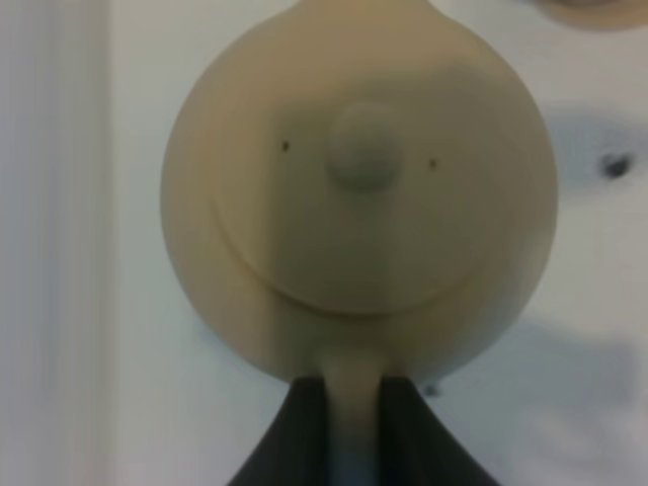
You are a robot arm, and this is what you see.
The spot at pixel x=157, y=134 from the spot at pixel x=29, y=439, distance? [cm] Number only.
16.5
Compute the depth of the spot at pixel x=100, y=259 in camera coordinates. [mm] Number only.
292
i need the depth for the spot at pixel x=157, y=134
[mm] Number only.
279
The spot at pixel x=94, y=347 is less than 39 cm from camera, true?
yes
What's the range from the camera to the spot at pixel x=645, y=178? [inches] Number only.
7.0
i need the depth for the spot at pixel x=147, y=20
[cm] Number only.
27.1
